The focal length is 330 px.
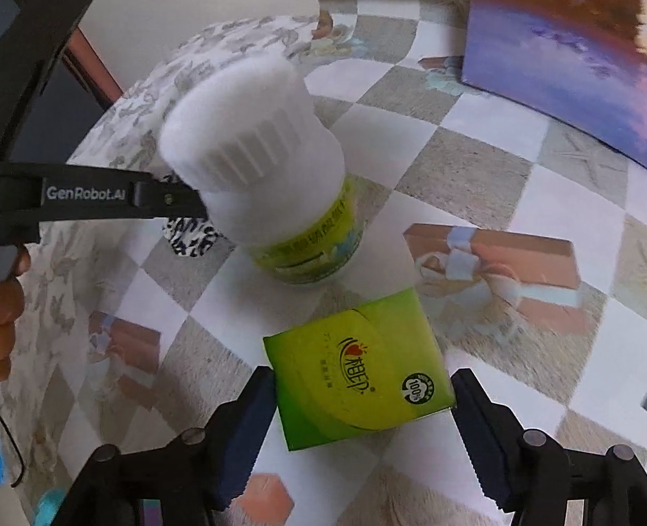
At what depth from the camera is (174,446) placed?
0.071m

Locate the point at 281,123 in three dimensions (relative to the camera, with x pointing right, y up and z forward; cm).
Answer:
(-1.2, 3.8, 8.4)

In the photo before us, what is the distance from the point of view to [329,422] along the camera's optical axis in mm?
102

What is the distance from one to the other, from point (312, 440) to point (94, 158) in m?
0.423

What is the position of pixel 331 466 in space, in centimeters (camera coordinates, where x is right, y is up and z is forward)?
(0.1, -9.2, 12.8)

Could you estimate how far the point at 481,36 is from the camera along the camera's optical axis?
0.167 m

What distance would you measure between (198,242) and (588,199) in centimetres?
22.9

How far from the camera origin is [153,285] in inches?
7.93

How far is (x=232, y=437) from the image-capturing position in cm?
7.6

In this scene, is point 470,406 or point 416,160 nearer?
point 470,406

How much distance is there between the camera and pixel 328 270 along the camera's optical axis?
14.6 cm

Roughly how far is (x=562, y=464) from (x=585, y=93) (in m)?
0.218

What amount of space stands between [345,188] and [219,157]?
0.056 m

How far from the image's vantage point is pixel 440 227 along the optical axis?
0.162m

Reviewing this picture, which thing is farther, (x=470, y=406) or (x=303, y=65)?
(x=303, y=65)

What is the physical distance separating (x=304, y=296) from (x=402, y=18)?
0.263 metres

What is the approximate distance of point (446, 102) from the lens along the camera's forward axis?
0.659 ft

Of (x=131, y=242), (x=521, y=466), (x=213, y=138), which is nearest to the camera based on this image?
(x=521, y=466)

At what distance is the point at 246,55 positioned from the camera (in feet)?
1.034

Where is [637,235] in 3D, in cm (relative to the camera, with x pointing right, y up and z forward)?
(18.0, 2.1, 12.3)

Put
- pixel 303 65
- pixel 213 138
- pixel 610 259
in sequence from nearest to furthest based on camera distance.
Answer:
pixel 213 138 → pixel 610 259 → pixel 303 65

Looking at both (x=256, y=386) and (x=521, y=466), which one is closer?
(x=521, y=466)

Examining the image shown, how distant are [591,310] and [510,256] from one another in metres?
0.053
